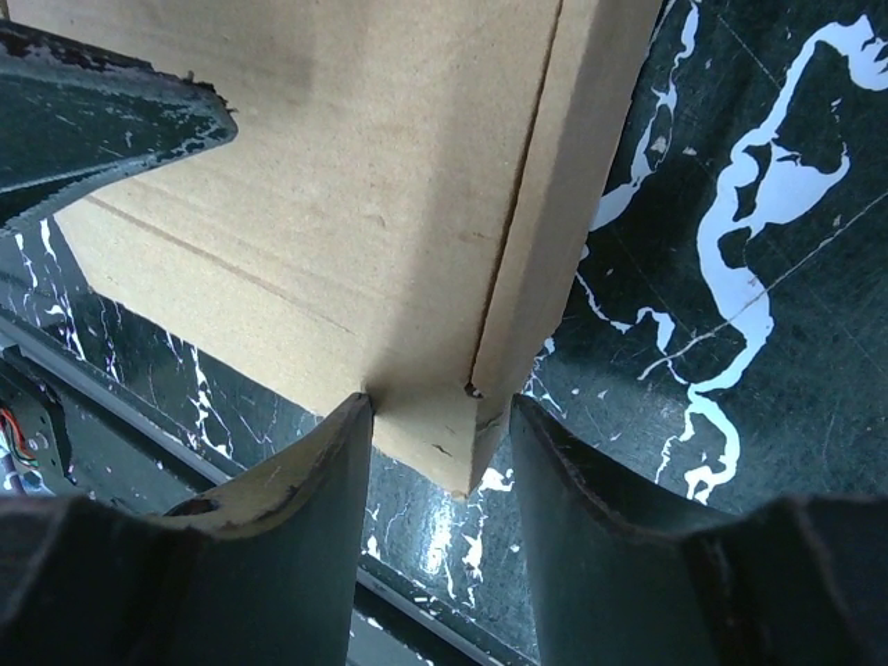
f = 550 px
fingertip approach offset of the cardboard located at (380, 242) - 13mm
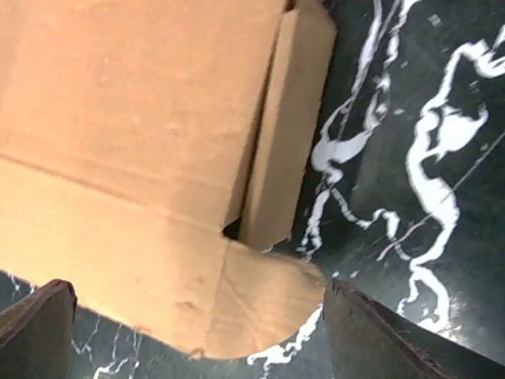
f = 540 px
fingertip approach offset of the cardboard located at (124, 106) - 91mm
